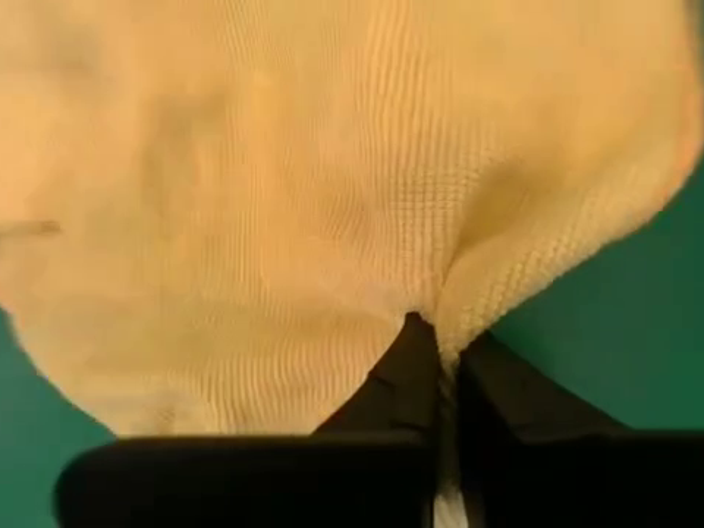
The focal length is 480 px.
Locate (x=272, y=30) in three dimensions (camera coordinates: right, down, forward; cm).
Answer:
(-2.3, -6.7, 13.7)

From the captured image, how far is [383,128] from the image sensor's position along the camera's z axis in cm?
12.0

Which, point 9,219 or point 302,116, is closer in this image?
point 302,116

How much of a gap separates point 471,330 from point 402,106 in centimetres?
6.1

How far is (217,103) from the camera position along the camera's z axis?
14.5 cm

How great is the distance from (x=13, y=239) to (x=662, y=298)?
216mm

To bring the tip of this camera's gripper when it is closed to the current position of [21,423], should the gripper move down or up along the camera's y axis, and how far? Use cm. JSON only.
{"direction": "down", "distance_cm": 4.8}

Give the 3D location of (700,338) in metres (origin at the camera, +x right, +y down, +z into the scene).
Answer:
(0.124, 0.026, 0.158)

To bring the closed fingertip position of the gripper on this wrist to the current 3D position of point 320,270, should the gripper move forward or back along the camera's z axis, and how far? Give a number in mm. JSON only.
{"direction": "forward", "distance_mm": 24}

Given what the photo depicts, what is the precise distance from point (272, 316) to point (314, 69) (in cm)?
7.0

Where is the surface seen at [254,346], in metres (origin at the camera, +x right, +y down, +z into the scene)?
(-0.028, 0.024, 0.140)

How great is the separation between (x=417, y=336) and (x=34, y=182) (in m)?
0.134

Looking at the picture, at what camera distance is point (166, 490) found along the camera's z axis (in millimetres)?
36

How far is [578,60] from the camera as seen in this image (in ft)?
0.409

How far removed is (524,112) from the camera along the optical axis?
120mm

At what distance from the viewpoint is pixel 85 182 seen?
0.499 feet

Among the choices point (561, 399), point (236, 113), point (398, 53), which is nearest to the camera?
point (561, 399)

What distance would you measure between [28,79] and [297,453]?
0.547 ft

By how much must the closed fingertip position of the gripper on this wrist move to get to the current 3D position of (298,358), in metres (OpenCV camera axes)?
(-0.033, 0.008, 0.025)

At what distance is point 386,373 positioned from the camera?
0.243 ft

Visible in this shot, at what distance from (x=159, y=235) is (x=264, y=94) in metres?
0.054

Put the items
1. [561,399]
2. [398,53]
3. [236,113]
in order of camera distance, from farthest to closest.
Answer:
[236,113] → [398,53] → [561,399]

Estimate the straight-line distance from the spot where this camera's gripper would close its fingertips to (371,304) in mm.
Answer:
23

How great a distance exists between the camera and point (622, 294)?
15.9 centimetres

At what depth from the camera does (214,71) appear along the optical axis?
144mm

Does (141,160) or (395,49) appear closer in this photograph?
(395,49)
